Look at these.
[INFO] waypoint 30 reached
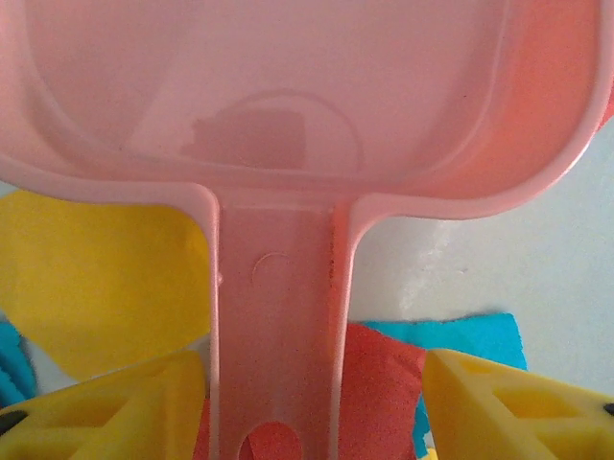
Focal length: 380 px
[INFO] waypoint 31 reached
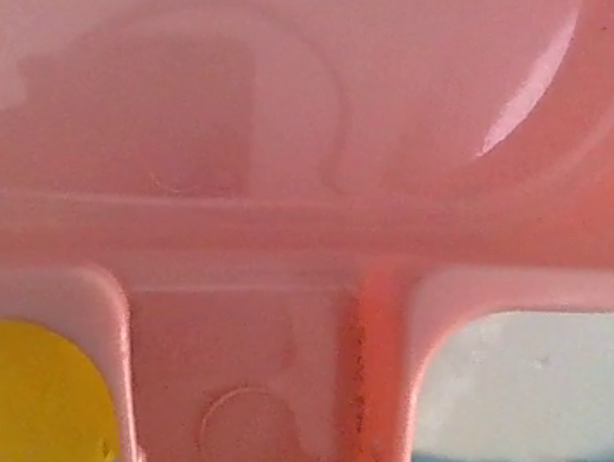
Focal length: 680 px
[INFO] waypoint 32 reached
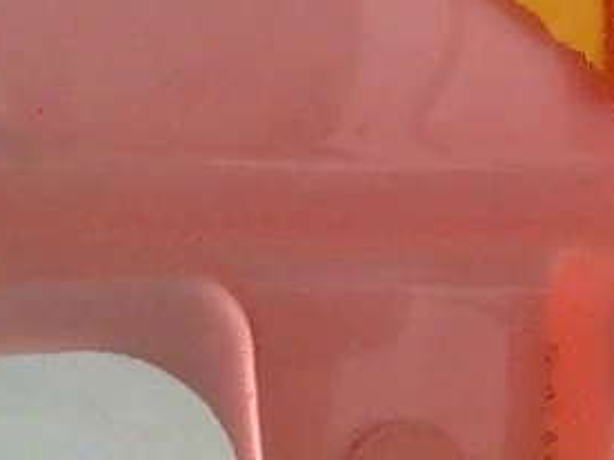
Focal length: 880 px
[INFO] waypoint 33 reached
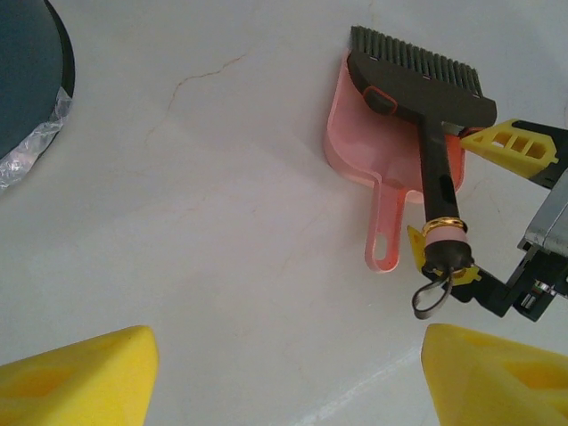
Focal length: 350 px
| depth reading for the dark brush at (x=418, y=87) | 32 cm |
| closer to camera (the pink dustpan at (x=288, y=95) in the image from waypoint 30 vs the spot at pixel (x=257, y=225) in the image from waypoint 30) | The spot at pixel (x=257, y=225) in the image from waypoint 30 |
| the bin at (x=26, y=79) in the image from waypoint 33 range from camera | 24 cm |
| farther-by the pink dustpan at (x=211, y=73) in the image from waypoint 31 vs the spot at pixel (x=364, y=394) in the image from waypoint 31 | 3 cm |
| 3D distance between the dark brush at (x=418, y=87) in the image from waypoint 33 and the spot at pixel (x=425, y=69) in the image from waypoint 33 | 4 cm |
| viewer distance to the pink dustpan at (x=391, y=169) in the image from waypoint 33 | 33 cm |
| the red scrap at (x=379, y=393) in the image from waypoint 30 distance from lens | 11 cm |
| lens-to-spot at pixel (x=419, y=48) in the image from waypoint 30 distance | 10 cm |
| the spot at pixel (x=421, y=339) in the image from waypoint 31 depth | 6 cm |
